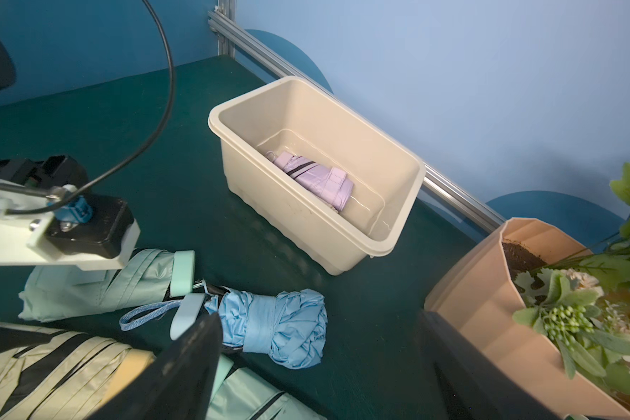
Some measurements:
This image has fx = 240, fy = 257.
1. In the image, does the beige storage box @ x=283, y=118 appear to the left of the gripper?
yes
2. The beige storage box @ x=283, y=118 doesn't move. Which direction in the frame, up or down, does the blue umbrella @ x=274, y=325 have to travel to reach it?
up
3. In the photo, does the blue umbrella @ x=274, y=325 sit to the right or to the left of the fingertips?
left
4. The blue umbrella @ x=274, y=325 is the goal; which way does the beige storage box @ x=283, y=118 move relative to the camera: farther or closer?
closer
